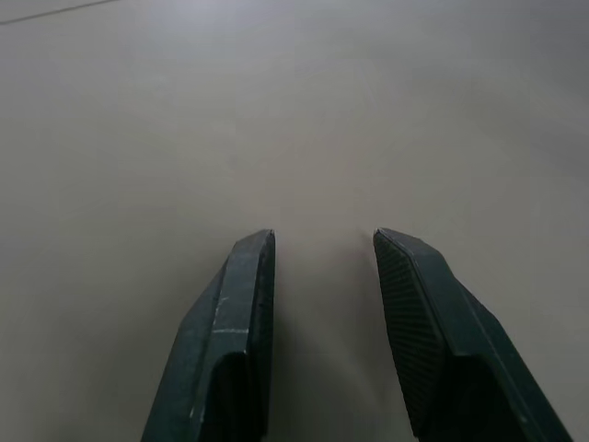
camera to point (x=299, y=386) distance pls -> 3.4 in.
Distance from camera to point (x=359, y=297): does it exceed 2 in? True or false? -> True.
What's the distance from my viewpoint to point (x=381, y=287)? -> 3.8 in.
Checking: how far is point (x=498, y=354) from my camera right now? -> 2.3 in.
Say which is more distant from the camera: point (x=339, y=316) or point (x=236, y=303). -> Point (x=339, y=316).
How far does the camera sit from point (x=421, y=245)? -> 3.3 in.
Can you measure point (x=339, y=316) to point (x=421, y=245)? -> 1.2 in.
